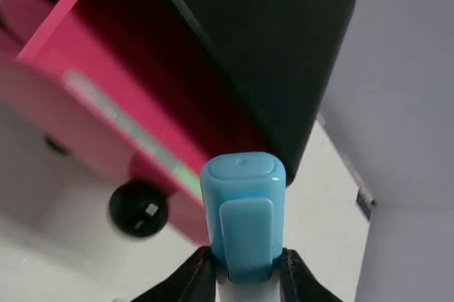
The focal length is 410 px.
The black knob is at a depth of 20 cm.
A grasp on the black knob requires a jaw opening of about 3 cm.
